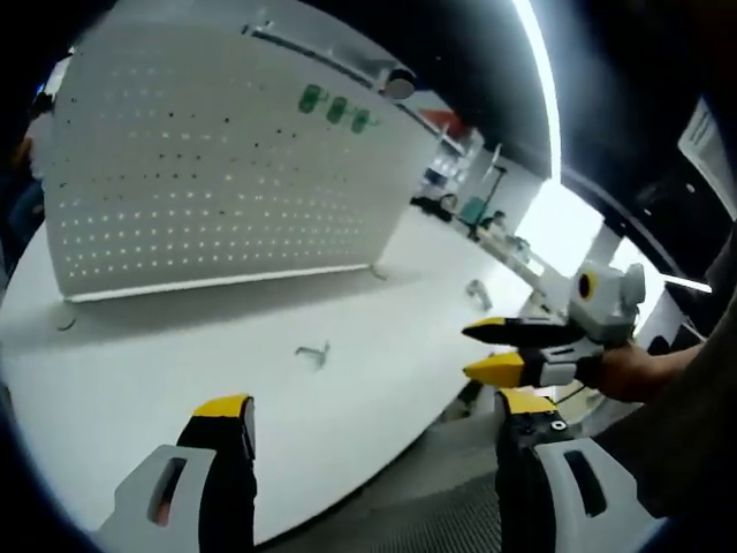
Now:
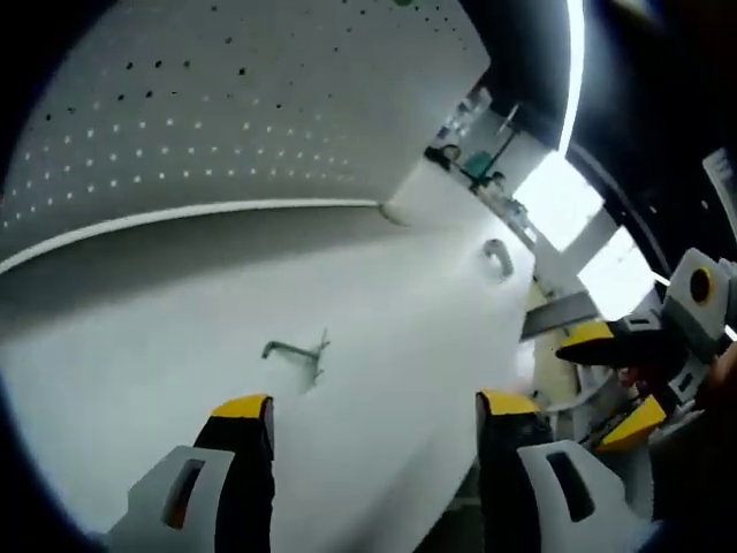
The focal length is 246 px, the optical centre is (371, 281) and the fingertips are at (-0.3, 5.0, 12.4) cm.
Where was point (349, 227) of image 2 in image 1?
[343, 286]
